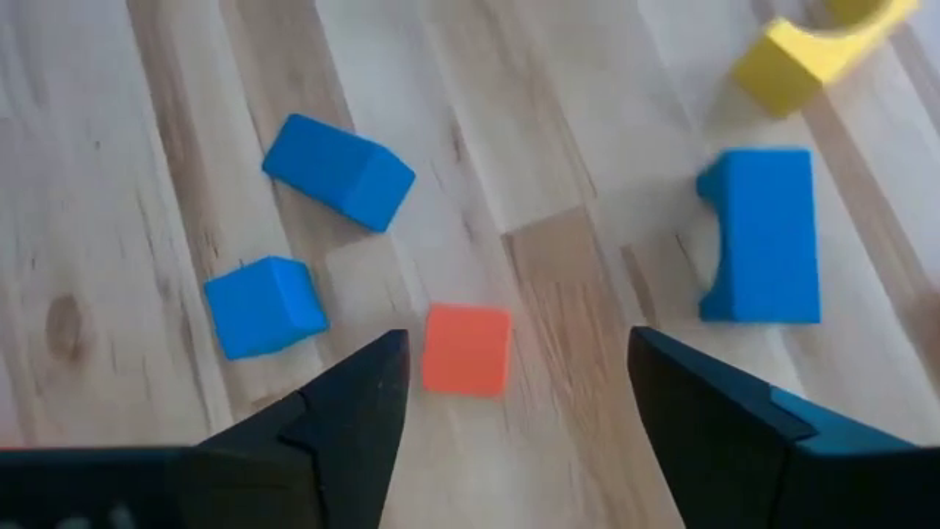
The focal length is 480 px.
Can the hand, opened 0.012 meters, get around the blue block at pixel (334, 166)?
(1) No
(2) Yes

(1)

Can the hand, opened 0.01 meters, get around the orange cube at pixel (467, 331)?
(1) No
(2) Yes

(1)

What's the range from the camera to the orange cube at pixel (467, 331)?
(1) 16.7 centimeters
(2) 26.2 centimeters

(1)

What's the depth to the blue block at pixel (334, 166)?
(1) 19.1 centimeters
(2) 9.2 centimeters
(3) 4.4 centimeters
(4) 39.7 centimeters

(1)

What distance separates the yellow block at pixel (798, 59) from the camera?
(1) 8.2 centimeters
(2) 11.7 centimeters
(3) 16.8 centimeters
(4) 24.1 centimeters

(3)

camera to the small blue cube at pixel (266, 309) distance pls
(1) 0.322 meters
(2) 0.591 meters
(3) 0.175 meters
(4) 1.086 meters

(3)

